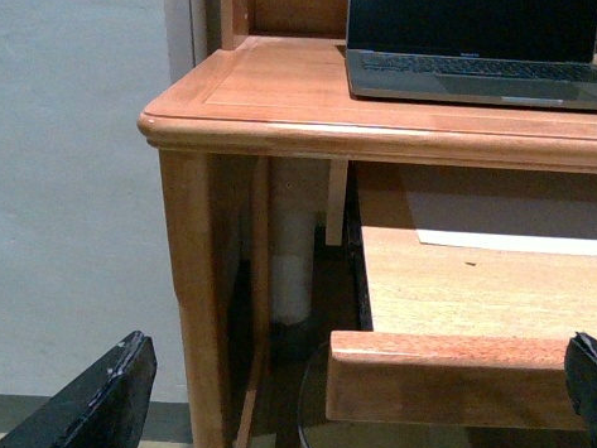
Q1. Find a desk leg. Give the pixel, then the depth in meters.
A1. (198, 356), 0.488 metres

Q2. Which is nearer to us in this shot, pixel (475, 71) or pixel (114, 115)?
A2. Pixel (475, 71).

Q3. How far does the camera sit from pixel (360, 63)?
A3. 0.536 metres.

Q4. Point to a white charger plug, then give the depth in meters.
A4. The camera can't see the white charger plug from here.

